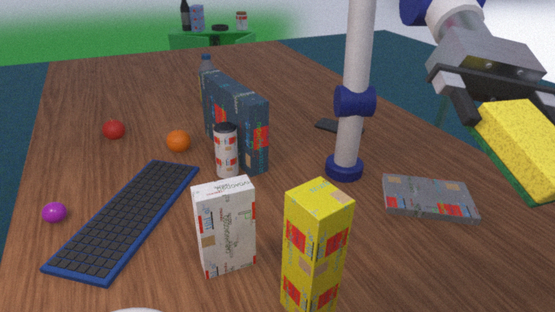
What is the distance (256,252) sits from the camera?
0.639m

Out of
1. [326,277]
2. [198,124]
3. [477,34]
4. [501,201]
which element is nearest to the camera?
[477,34]

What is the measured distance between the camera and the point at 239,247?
22.76 inches

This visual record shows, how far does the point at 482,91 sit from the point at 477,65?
3.1 cm

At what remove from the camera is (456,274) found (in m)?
0.608

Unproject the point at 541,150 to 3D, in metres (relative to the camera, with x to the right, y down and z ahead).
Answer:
(0.200, -0.004, 0.260)

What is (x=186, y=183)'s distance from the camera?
31.30 inches

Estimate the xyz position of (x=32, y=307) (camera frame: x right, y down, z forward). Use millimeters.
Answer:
(-384, 237, 535)

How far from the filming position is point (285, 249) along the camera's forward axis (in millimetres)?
478

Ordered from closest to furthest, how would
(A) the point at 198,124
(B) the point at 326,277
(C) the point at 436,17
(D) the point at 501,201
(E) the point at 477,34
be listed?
1. (E) the point at 477,34
2. (C) the point at 436,17
3. (B) the point at 326,277
4. (D) the point at 501,201
5. (A) the point at 198,124

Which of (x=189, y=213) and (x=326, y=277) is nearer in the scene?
(x=326, y=277)

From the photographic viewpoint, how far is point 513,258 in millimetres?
642

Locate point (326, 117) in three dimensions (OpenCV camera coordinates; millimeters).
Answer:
(160, -126, 1136)

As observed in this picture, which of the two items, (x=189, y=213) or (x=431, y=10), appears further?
(x=189, y=213)

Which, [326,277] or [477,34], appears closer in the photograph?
[477,34]

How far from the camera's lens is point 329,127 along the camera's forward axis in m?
1.057

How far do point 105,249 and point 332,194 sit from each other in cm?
44.3

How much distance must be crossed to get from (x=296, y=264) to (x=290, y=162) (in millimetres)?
456

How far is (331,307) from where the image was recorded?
1.726 ft

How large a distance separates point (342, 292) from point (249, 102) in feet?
1.391

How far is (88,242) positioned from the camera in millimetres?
627

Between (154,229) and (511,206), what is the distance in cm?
77.9

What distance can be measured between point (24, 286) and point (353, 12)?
770 millimetres
